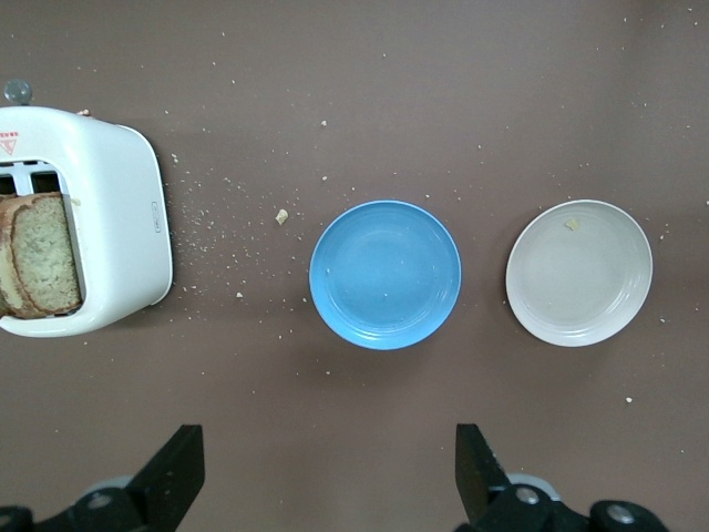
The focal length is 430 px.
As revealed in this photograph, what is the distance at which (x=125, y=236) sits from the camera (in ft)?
1.478

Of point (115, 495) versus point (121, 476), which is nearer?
point (115, 495)

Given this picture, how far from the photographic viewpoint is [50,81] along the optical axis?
53.3 cm

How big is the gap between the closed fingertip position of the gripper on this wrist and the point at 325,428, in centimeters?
48.6

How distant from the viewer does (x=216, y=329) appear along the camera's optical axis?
59.2 centimetres

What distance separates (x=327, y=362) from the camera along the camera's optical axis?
60.4 cm

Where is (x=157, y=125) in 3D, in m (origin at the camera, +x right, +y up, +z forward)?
(-0.256, 0.185, 0.545)

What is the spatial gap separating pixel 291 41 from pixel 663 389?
703mm

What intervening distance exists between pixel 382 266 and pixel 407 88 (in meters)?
0.231

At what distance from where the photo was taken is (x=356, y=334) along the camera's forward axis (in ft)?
1.904

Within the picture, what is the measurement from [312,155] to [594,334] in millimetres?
449

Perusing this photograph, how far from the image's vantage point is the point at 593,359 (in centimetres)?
60.8

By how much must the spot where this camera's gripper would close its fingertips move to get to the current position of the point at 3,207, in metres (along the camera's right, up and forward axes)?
(-0.278, 0.113, 0.181)

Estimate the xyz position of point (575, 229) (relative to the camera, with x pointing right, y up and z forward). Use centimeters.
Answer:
(29.0, 5.5, 57.0)

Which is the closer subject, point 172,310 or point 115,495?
point 115,495

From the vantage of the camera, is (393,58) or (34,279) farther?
(393,58)

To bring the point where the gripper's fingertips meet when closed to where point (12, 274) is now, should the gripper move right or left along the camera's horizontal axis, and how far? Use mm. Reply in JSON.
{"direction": "left", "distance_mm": 269}

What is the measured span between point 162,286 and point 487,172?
17.56 inches

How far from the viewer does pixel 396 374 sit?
0.608 metres

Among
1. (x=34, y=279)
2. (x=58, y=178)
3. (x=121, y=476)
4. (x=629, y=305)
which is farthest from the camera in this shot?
(x=121, y=476)

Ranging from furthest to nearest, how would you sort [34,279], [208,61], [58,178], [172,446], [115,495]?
[208,61], [58,178], [34,279], [172,446], [115,495]

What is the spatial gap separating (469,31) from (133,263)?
19.15 inches

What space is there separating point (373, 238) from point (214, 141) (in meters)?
0.241

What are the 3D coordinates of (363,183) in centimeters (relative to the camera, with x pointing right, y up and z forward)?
(0.7, 11.5, 56.3)

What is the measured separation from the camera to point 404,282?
58.0 centimetres

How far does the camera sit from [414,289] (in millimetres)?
581

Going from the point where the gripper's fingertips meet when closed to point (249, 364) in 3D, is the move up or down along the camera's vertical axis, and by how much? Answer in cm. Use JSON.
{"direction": "down", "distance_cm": 6.9}
